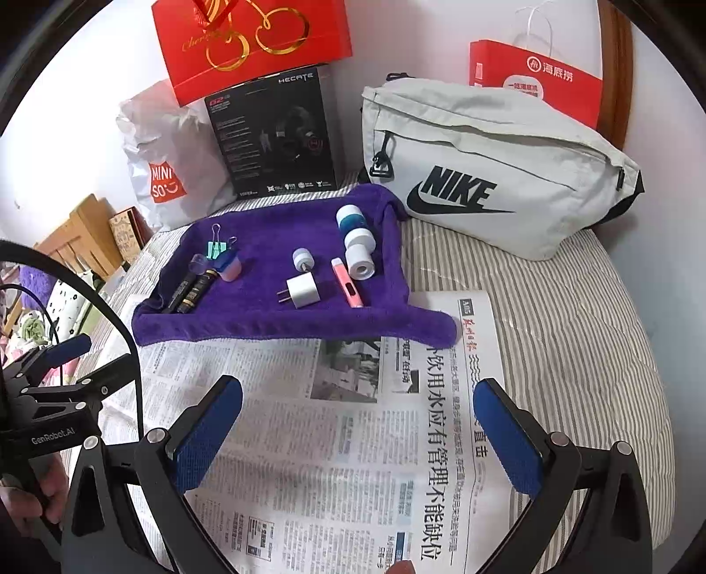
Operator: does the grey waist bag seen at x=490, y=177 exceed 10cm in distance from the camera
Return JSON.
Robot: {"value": true}
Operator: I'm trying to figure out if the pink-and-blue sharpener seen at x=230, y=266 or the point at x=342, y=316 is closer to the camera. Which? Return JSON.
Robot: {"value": "point at x=342, y=316"}
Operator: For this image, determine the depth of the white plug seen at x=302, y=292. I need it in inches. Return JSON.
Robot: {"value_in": 10.9}
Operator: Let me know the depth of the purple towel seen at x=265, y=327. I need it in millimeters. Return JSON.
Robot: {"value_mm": 257}
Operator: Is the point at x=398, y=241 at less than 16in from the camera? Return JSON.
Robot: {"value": true}
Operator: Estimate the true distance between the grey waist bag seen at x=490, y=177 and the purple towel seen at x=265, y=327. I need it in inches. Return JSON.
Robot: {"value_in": 11.8}
